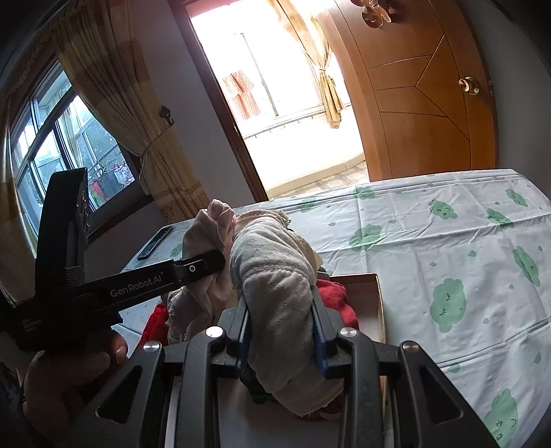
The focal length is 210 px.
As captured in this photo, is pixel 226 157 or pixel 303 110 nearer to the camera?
pixel 226 157

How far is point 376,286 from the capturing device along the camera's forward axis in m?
0.206

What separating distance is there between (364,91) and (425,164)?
1.660 ft

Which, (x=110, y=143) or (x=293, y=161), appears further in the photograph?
(x=293, y=161)

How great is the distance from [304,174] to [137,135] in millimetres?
2072

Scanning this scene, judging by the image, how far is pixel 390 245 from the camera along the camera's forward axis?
0.877ft

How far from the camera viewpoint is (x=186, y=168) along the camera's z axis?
0.978m

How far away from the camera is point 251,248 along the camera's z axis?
113 millimetres

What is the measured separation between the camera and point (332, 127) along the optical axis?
2.274m

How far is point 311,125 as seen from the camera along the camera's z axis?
227.4 centimetres

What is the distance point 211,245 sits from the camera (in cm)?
17.8

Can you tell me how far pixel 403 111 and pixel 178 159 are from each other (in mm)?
1089

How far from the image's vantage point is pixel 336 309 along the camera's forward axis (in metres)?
0.160

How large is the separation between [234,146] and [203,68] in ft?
1.537

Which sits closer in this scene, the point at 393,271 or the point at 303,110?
the point at 393,271

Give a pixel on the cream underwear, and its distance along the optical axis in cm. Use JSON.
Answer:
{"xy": [276, 276], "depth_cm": 9.7}

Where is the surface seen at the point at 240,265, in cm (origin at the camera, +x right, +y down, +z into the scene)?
(-1.9, 1.5, 11.1)

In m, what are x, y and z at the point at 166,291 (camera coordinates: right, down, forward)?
(-0.063, 0.031, 0.107)
